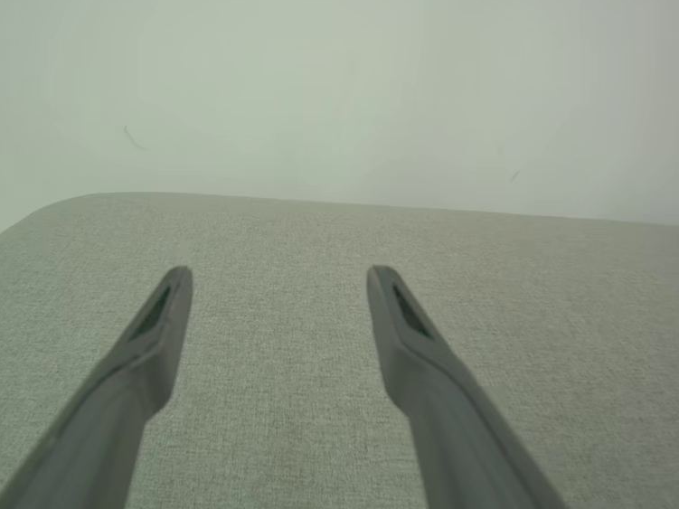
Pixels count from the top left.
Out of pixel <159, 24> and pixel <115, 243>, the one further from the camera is pixel <159, 24>.
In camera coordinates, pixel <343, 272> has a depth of 34 cm.
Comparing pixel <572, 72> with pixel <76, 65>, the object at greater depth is pixel <572, 72>.
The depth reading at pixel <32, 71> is 53 cm.
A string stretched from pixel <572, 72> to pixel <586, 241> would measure 29 cm.
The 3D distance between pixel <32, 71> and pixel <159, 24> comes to 19 cm.
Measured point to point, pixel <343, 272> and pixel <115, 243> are 19 cm apart.
